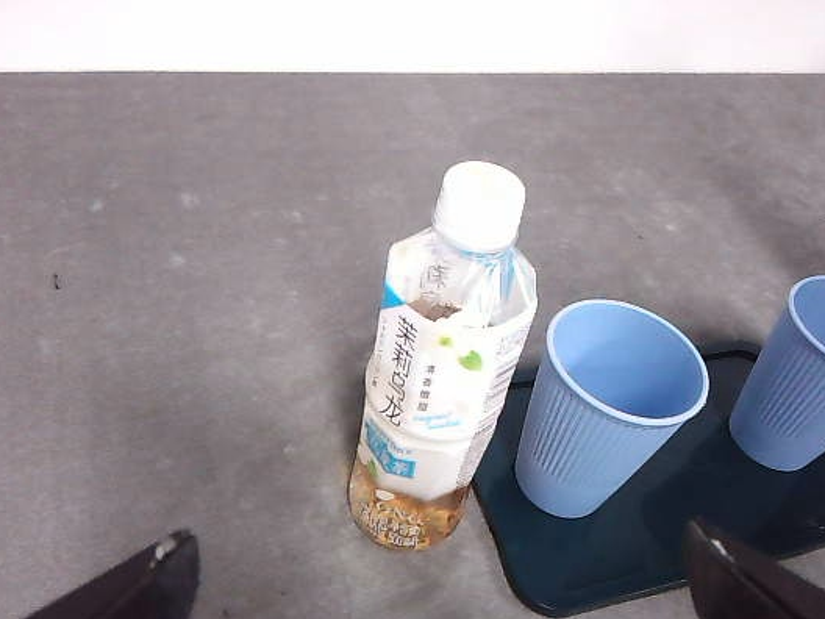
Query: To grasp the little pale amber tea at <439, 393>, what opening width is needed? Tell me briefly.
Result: Best guess: 59 millimetres.
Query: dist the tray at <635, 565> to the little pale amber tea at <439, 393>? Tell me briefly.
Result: Straight line: 183 millimetres.
